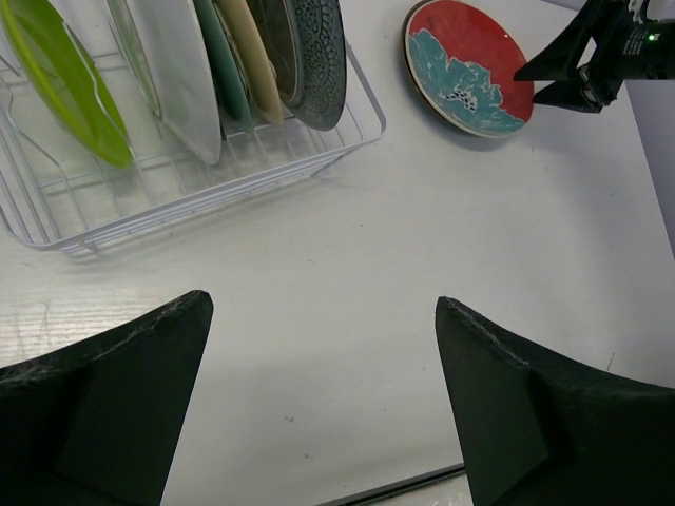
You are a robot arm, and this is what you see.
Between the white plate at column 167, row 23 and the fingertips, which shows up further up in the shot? the white plate at column 167, row 23
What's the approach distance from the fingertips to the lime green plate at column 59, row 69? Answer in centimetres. ~21.9cm
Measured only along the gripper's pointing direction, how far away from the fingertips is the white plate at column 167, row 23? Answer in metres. ~0.179m
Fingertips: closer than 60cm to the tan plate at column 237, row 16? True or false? true
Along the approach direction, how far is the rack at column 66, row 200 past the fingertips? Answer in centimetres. ~18.8cm
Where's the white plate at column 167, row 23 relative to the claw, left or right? left
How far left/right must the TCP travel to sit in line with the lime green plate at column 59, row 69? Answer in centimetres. left: 20.3cm
